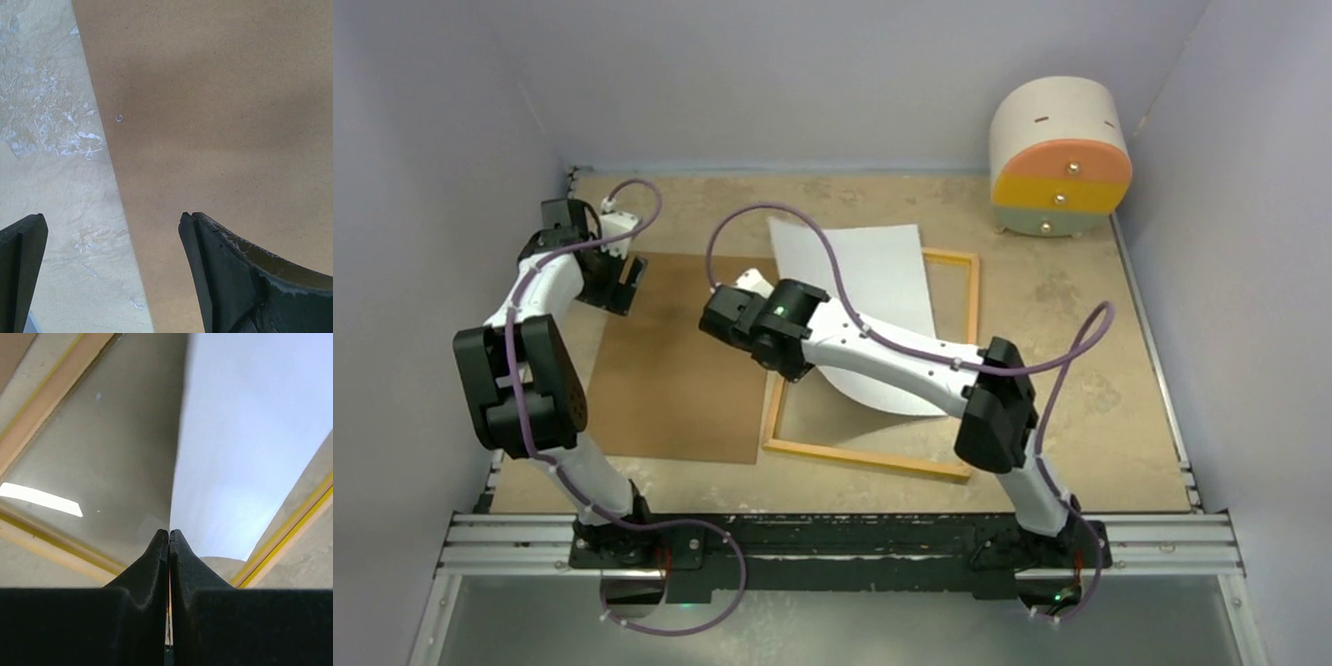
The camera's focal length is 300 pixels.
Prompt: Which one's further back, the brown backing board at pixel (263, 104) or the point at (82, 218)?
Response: The point at (82, 218)

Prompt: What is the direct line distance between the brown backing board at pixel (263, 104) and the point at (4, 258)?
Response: 0.156m

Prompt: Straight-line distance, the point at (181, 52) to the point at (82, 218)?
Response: 0.138m

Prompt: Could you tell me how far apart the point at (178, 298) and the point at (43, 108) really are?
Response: 0.176m

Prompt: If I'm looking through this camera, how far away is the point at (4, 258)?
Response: 0.095m

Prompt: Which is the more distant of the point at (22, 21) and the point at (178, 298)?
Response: The point at (178, 298)

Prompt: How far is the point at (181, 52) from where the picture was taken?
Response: 0.175m

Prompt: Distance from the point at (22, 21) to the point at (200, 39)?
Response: 0.112m

